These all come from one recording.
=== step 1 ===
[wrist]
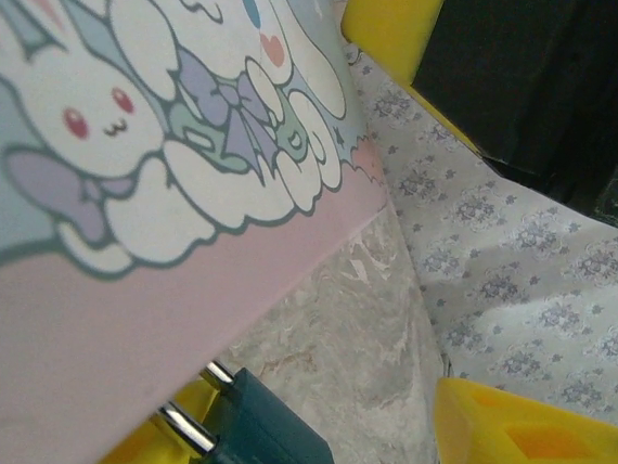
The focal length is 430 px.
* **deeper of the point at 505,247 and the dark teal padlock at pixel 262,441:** the point at 505,247
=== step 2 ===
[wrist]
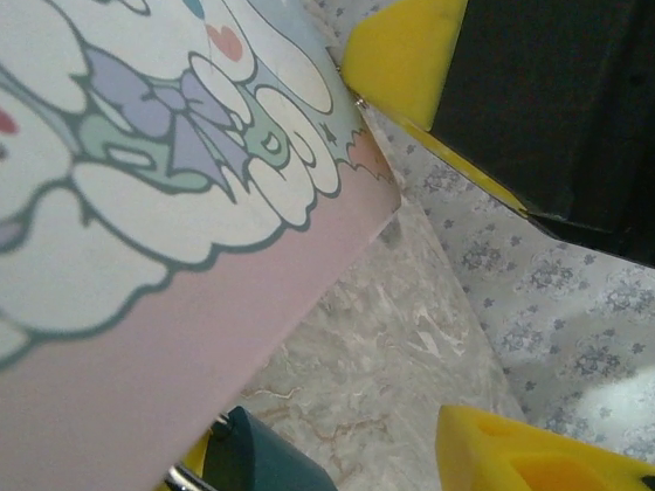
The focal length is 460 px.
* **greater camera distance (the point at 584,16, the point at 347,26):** the point at 347,26
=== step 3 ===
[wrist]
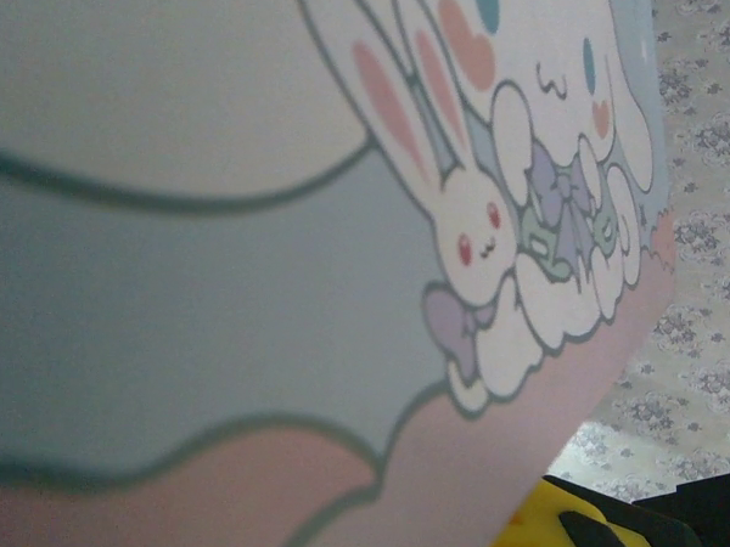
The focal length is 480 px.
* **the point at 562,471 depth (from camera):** 642 mm
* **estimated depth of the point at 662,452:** 582 mm
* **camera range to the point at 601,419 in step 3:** 622 mm
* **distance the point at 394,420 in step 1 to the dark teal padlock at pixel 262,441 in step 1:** 218 mm
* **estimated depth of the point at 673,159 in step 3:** 572 mm
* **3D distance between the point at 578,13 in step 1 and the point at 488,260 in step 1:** 528 mm
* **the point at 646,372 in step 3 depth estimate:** 596 mm
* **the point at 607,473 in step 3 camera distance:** 611 mm
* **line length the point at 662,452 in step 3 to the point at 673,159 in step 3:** 366 mm
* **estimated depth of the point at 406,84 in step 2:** 105 mm
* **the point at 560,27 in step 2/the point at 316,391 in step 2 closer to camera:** the point at 560,27 in step 2
